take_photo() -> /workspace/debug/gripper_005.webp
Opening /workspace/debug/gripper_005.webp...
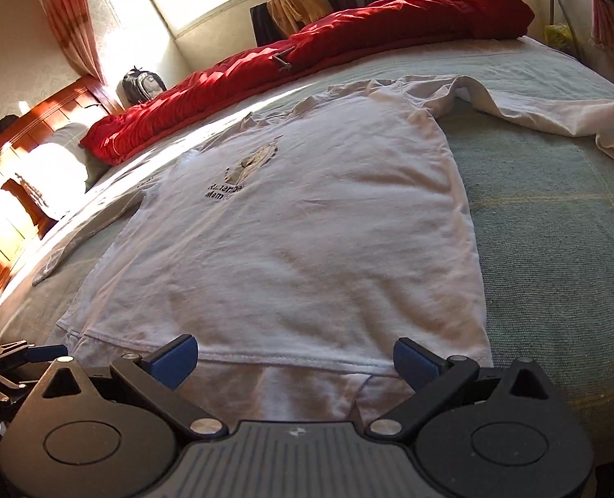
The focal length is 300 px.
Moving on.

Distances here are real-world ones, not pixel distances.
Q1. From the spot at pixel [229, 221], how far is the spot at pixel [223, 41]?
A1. 2590 millimetres

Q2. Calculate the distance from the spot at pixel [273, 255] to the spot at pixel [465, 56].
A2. 597 millimetres

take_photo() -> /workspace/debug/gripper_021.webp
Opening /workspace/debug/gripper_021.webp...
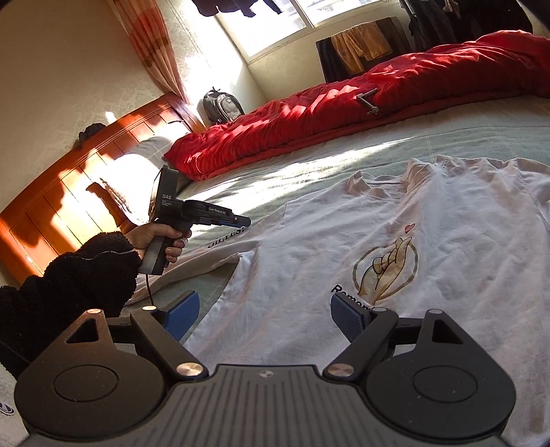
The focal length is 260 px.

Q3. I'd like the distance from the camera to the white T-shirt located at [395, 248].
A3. 268 millimetres

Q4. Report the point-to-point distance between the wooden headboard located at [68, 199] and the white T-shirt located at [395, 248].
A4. 1301 millimetres

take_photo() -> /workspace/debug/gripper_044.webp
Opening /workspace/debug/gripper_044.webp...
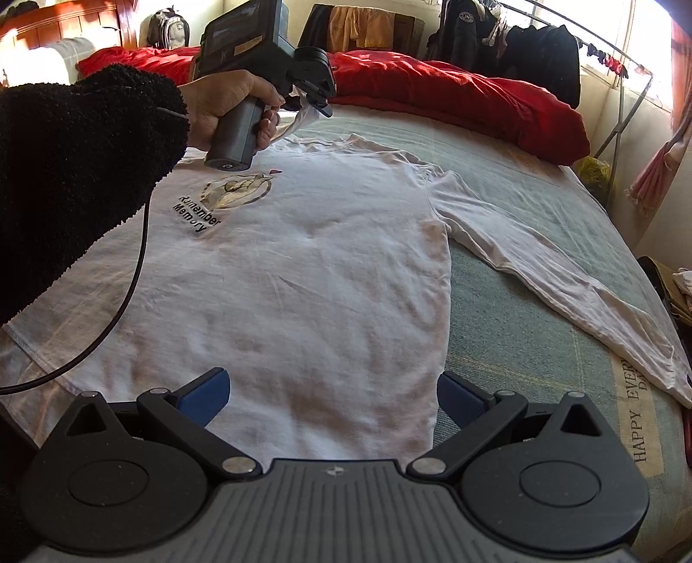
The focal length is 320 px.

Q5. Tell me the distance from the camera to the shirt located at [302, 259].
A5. 263 millimetres

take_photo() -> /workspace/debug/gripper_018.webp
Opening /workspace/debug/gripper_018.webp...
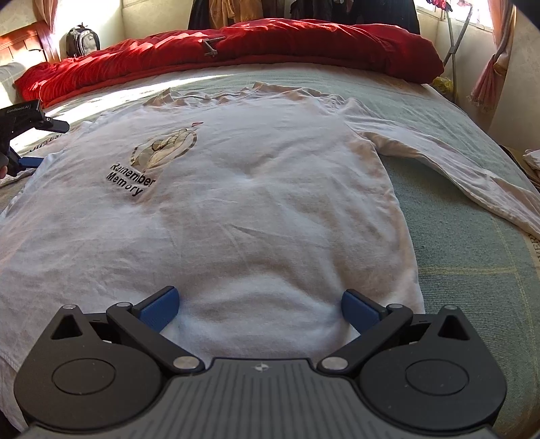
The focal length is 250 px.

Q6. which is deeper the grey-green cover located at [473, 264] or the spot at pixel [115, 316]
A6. The grey-green cover located at [473, 264]

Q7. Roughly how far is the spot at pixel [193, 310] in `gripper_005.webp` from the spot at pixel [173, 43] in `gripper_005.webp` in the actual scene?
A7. 2907 millimetres

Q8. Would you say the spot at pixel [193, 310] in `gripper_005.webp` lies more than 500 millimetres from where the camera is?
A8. No

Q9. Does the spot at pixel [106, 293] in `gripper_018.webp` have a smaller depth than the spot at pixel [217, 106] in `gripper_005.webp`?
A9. Yes

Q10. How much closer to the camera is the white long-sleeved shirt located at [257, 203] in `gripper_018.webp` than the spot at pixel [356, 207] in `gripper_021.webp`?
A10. 187 millimetres

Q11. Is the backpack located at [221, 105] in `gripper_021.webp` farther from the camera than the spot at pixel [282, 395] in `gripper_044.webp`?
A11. Yes

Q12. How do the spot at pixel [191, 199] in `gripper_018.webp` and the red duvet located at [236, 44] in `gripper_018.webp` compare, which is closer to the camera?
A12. The spot at pixel [191, 199] in `gripper_018.webp`

